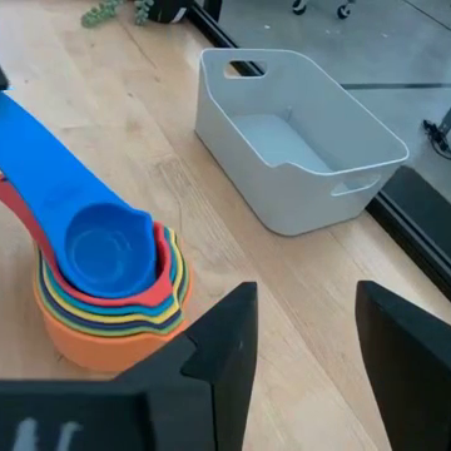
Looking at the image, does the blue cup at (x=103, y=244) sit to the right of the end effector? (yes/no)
no
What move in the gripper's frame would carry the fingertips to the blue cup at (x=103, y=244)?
left: 9.6cm, down: 2.8cm, forward: 10.1cm
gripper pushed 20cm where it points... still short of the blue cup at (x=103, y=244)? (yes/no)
no
